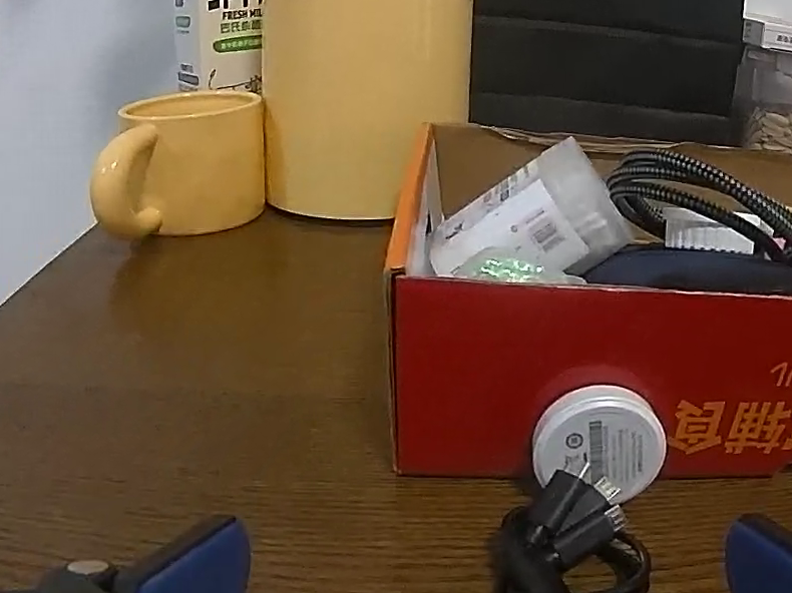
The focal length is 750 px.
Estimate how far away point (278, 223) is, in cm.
45.4
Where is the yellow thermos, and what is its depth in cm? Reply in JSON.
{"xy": [374, 8], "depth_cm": 40.5}
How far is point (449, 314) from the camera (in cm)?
20.9
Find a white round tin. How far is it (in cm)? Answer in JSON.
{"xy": [600, 440], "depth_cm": 21.7}
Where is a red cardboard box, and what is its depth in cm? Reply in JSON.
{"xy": [775, 369], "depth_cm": 22.1}
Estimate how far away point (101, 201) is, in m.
0.37
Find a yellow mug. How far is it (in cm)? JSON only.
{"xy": [183, 163], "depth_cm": 41.1}
